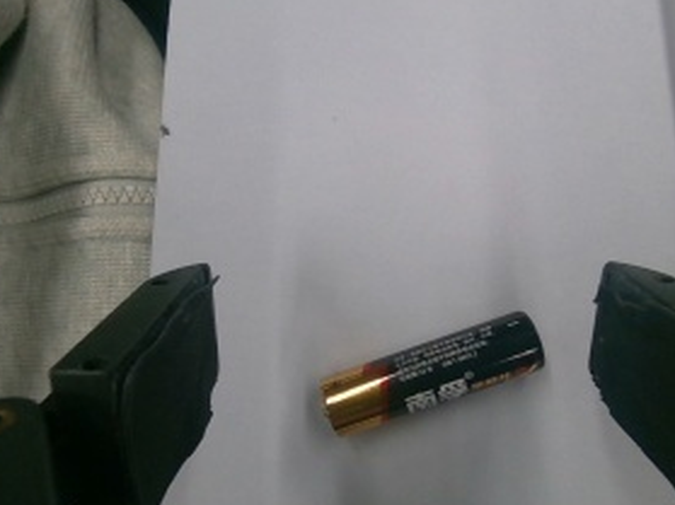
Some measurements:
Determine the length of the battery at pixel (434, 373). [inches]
1.9 in
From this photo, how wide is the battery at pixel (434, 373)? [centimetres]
1.3 cm
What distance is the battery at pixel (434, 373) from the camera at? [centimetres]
11.2 cm
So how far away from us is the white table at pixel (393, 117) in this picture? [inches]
5.5 in
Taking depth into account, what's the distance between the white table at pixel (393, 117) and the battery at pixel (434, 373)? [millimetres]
68 mm
